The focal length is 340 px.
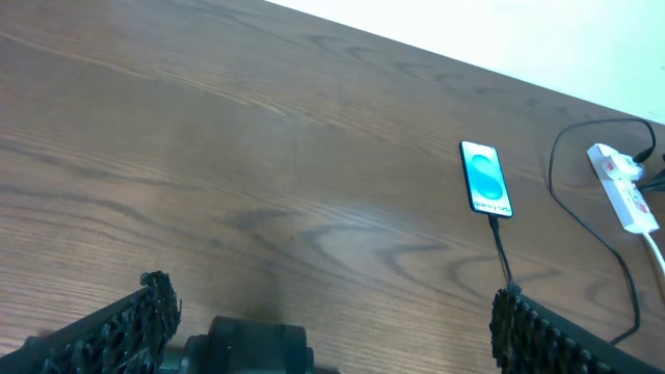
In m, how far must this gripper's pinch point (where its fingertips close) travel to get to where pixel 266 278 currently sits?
0.335

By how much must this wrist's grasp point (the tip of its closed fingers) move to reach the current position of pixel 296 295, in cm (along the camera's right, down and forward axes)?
(-4.6, 9.7, 31.2)

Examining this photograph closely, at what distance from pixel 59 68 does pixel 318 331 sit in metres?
0.548

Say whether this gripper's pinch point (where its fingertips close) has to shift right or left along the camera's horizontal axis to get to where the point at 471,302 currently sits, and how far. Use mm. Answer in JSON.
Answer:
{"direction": "right", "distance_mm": 186}

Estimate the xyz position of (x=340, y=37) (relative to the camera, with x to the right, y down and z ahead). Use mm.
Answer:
(11, -335, 753)

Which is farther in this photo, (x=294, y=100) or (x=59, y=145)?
(x=294, y=100)

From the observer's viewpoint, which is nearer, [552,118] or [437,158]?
[437,158]

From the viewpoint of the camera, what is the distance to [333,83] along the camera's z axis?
65.5cm

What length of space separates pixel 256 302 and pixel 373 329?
144mm

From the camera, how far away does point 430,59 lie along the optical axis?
79.5 cm

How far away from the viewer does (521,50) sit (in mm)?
793

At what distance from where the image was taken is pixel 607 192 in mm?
667

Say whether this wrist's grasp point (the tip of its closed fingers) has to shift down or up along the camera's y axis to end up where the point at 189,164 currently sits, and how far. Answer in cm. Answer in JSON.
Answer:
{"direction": "up", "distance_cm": 6.6}

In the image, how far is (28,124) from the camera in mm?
447

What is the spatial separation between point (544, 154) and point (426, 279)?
434 millimetres

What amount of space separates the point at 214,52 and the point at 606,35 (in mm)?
841

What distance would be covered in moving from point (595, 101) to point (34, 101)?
1183 mm

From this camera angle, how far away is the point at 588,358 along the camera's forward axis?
63mm

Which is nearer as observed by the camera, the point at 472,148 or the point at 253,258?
the point at 253,258

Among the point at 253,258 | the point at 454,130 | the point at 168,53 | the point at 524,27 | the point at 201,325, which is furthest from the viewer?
the point at 524,27

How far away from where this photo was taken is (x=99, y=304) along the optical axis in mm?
351

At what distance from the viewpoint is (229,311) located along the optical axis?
1.246 feet

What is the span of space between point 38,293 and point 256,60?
481mm

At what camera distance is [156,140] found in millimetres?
482

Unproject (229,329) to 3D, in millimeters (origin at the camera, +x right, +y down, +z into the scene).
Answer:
(-71, 95, 224)

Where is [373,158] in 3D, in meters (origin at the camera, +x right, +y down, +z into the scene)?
(0.064, -0.049, 0.568)

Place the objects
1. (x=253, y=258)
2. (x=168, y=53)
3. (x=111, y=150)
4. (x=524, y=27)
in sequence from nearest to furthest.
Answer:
(x=253, y=258), (x=111, y=150), (x=168, y=53), (x=524, y=27)
